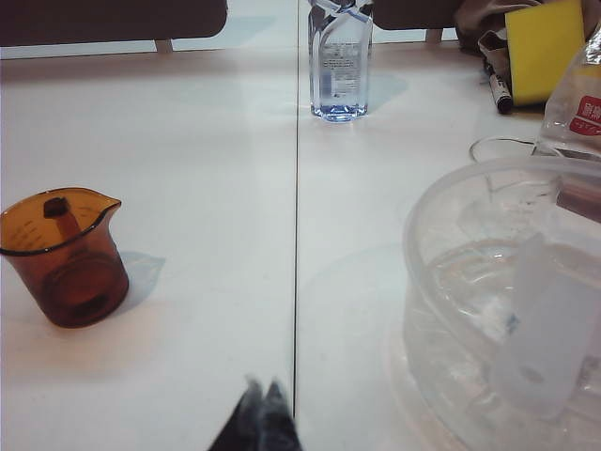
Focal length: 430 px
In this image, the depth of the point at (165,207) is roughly 0.339 m.
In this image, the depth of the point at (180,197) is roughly 0.348 m.
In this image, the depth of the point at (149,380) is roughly 0.221 m.
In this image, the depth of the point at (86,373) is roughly 0.225 m.
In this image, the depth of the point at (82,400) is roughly 0.213 m.
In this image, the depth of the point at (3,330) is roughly 0.249 m.
